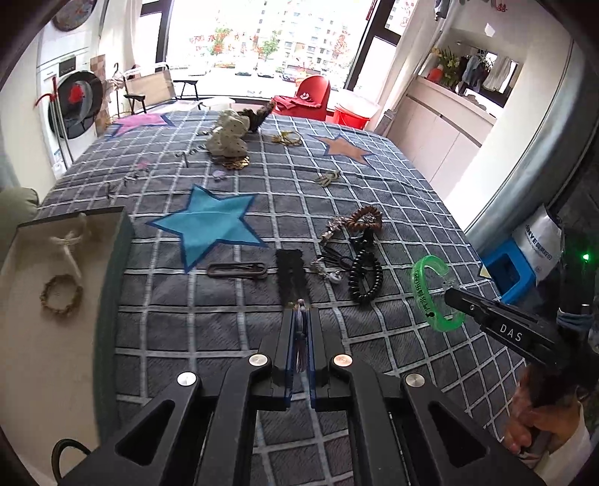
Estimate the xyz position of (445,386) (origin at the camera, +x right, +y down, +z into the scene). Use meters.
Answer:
(0.150, 0.137, 0.178)

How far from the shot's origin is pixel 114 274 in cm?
15.3

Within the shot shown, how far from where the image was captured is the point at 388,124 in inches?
69.75

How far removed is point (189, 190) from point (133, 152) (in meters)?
0.181

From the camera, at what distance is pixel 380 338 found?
20.1 centimetres

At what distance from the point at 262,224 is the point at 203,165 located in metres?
0.148

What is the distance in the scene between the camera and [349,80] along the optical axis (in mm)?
1657

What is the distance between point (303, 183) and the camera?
0.324 meters

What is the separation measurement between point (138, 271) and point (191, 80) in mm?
1673

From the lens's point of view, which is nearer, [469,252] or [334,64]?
[469,252]

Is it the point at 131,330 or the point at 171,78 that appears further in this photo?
the point at 171,78

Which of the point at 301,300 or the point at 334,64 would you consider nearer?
the point at 301,300

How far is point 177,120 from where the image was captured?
396 mm

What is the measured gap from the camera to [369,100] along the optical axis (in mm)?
1636

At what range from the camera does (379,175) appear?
402mm

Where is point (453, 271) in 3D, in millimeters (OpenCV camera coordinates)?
(228, 23, 293)

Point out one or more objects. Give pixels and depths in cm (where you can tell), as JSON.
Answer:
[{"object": "braided ring", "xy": [61, 295]}, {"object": "checked quilt", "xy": [374, 194], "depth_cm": 35.3}, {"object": "black coil", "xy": [365, 276], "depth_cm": 24.4}]

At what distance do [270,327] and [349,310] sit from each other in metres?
0.077
